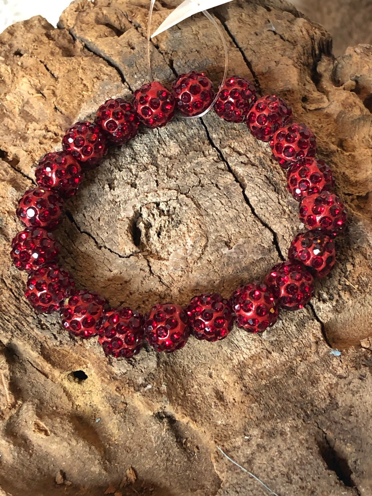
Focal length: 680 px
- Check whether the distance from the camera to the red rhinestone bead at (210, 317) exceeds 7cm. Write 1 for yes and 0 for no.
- 1
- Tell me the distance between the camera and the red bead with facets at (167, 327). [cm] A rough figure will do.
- About 14cm
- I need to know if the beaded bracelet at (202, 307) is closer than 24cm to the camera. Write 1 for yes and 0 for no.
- 1
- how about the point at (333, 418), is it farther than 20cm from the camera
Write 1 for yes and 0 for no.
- 0
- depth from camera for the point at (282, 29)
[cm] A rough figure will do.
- About 16cm
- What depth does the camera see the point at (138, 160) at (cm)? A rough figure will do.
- About 16cm
